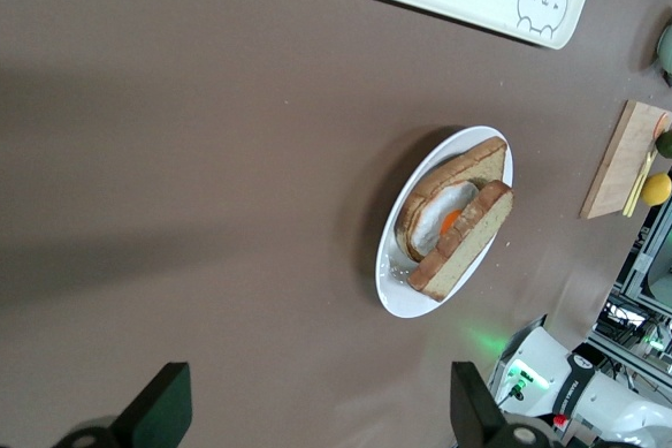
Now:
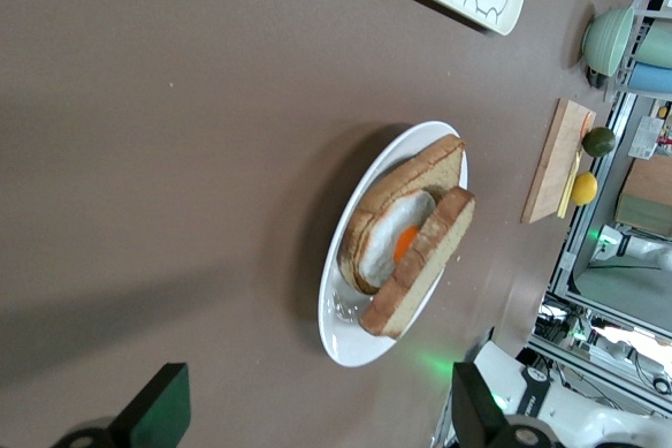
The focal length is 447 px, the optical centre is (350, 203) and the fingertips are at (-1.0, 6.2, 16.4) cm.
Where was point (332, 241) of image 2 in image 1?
[389, 216]
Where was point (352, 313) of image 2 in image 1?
[403, 275]
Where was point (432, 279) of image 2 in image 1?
[473, 255]
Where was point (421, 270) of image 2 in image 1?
[459, 244]
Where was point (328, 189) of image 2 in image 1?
[390, 177]
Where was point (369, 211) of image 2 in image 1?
[422, 195]
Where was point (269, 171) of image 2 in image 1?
[346, 160]
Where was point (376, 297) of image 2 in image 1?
[422, 263]
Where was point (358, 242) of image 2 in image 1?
[411, 219]
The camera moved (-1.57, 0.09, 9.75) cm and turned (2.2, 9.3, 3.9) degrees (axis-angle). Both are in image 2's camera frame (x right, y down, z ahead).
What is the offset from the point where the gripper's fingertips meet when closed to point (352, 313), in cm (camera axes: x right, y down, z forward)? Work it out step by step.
Same point in image 1: (403, 275)
Lens distortion: small
Corrected for the turn = (403, 275) rotated by (-2.2, -9.3, -3.9) degrees = (336, 291)
Disparity in y = 291 - 313 = -22 px
Pixels from centre = 291 - 203 = 88 px
Depth = (focal length * move down - pixels from centre * move ahead) / disparity = (447 * 0.09 - 88 * 9.75) / (-22) = (40.23 - 858) / (-22) = -817.77 / (-22) = 37.2 cm
Right of the camera = (x - centre x) * depth / focal length = (352 - 350) * 37.2 / 447 = 0.2 cm
Down from the camera = (y - centre y) * depth / focal length = (313 - 203) * 37.2 / 447 = 9.2 cm
Offset = (right, down, depth) - fingertips = (0.2, 9.2, 37.2) - (-1.0, 6.2, 16.4) = (1.2, 3.0, 20.8) cm
Between the fingers? no
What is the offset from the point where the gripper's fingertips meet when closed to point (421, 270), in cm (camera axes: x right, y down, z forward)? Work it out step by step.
Same point in image 1: (459, 244)
Lens distortion: small
Corrected for the turn = (459, 244) rotated by (-2.2, -9.3, -3.9) degrees = (388, 255)
Disparity in x = 388 - 421 = -33 px
Pixels from centre = 388 - 350 = 38 px
Depth = (focal length * move right - pixels from centre * move ahead) / disparity = (447 * (-1.57) - 38 * 9.75) / (-33) = (-701.79 - 370.5) / (-33) = -1072.29 / (-33) = 32.5 cm
Right of the camera = (x - centre x) * depth / focal length = (421 - 350) * 32.5 / 447 = 5.2 cm
Down from the camera = (y - centre y) * depth / focal length = (270 - 203) * 32.5 / 447 = 4.9 cm
Offset = (right, down, depth) - fingertips = (5.2, 4.9, 32.5) - (-1.0, 6.2, 16.4) = (6.2, -1.3, 16.1) cm
Between the fingers? no
